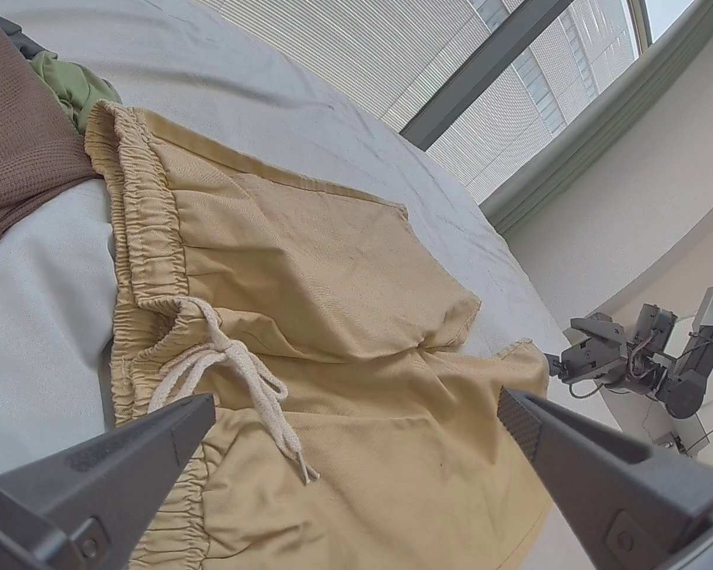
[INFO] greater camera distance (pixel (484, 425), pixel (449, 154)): pixel (449, 154)
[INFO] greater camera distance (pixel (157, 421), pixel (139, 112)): pixel (139, 112)
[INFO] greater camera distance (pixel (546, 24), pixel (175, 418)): pixel (546, 24)
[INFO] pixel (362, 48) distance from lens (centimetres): 97
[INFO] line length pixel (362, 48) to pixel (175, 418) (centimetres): 131
